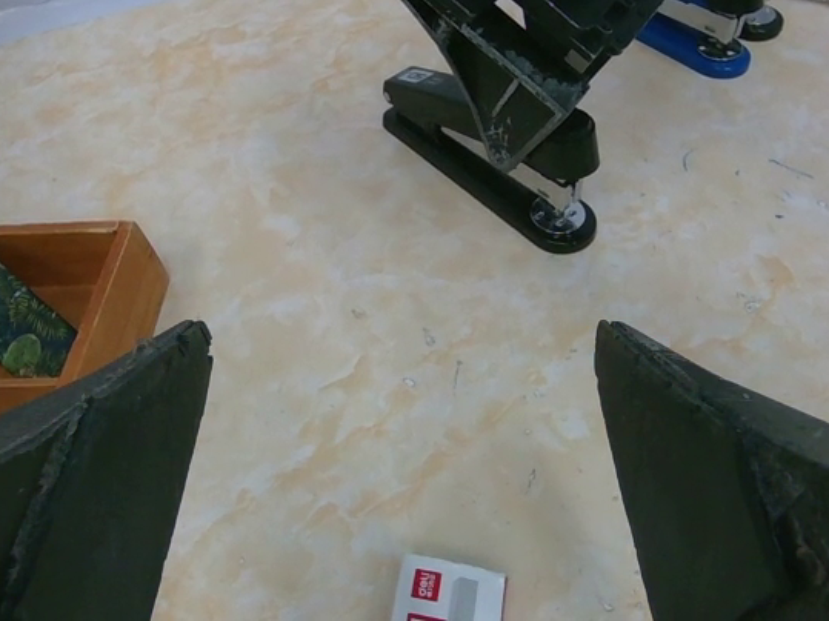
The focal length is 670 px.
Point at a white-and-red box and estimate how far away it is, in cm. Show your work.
Location: (449, 591)
Opposite edges: (397, 587), (505, 587)
Apparent size = 505 - 397 = 108 px
Physical size ~ 3.9 cm
Depth = focal length * physical size / apparent size = 670 * 3.9 / 108 = 24.2 cm
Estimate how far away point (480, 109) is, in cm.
31.2
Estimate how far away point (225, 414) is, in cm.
30.6
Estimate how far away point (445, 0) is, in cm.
25.8
